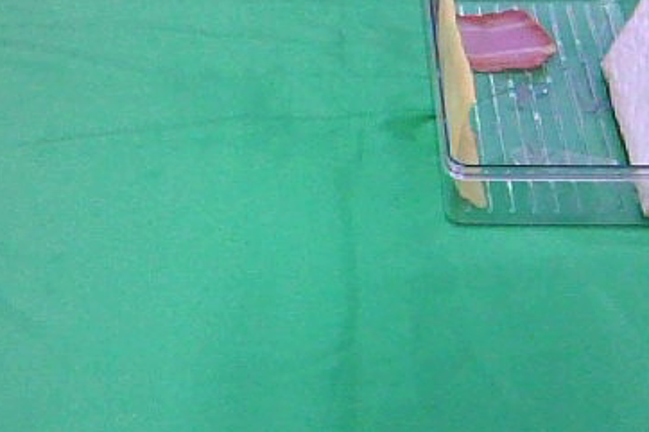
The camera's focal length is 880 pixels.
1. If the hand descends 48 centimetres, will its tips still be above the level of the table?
No
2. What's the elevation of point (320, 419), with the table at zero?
0.0 centimetres
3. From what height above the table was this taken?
35.7 centimetres
